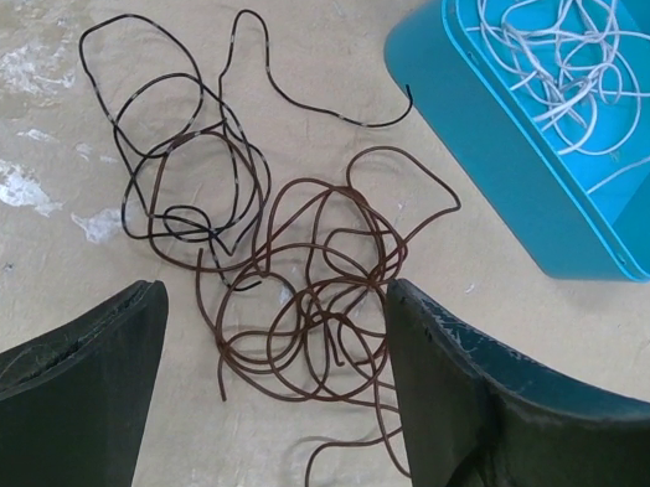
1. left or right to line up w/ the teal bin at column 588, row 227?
Right.
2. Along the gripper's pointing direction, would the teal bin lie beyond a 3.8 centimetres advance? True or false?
True.
